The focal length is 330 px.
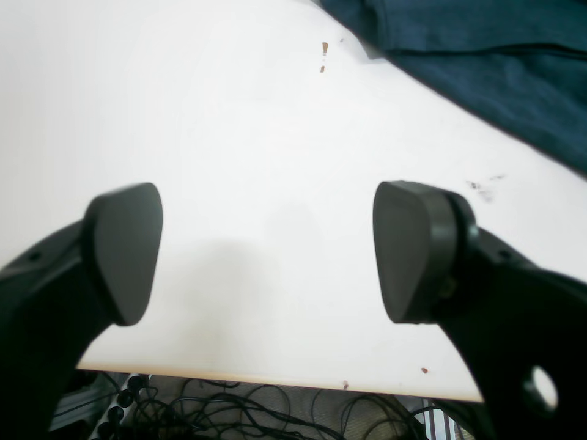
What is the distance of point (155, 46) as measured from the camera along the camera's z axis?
24.2cm

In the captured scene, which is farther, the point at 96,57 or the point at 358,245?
the point at 96,57

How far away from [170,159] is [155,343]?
0.365 feet

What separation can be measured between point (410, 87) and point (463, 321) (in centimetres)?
15.9

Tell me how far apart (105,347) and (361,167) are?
0.175 metres

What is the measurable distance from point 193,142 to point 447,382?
0.190 metres

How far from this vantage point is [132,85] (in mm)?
234

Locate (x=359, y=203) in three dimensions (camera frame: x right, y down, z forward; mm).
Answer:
(35, -9, 181)

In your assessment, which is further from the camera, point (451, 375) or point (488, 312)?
point (451, 375)

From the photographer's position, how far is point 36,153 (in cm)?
22.9

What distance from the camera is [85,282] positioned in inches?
2.73

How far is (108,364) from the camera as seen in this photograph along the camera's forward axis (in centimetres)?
17.7

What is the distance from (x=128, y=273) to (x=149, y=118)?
0.564 ft

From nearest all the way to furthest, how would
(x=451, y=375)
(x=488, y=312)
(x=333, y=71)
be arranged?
1. (x=488, y=312)
2. (x=451, y=375)
3. (x=333, y=71)

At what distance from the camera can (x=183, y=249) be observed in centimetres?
18.9

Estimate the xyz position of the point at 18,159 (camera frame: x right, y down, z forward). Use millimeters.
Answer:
(-201, -44, 230)

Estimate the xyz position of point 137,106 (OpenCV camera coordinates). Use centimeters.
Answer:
(-10.9, -7.9, 22.7)

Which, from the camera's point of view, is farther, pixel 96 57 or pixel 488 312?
pixel 96 57

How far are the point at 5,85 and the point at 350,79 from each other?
264 mm

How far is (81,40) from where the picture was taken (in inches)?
10.06

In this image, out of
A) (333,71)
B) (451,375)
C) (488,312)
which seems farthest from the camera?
(333,71)

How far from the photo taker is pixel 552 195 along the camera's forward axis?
0.168m

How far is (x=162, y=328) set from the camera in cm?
17.8
